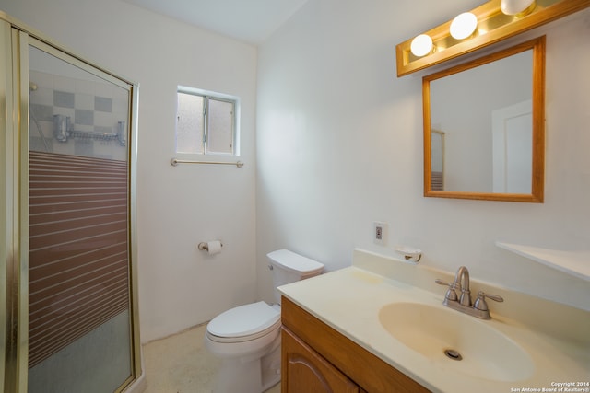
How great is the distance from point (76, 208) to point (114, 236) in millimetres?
276

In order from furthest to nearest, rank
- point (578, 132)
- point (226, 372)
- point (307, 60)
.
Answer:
1. point (307, 60)
2. point (226, 372)
3. point (578, 132)

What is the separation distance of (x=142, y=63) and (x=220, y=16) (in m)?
0.69

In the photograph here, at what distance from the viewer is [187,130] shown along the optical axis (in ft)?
6.88

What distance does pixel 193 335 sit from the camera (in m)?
2.00

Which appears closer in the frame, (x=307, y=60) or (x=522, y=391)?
(x=522, y=391)

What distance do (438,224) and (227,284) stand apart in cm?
185

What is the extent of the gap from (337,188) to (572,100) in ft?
3.23

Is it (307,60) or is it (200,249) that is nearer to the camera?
(307,60)

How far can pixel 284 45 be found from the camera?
193cm

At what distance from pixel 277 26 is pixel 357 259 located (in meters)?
1.92

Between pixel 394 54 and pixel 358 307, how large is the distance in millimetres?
1194

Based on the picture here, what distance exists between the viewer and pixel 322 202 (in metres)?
1.61

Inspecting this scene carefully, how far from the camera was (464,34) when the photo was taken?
879 mm

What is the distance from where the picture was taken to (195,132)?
2145 mm

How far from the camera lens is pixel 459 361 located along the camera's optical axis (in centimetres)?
80

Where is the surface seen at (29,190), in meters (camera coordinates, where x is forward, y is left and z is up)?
(0.93, 1.03, 0.02)

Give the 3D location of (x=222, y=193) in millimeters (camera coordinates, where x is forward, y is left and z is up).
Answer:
(2168, 650, 25)

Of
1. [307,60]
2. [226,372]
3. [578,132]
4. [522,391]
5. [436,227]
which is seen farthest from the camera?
[307,60]

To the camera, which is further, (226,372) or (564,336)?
(226,372)

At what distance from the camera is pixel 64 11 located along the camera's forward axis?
1.52 m

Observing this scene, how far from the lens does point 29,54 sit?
0.93 m

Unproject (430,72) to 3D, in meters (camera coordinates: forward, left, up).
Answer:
(1.04, -0.59, 0.54)
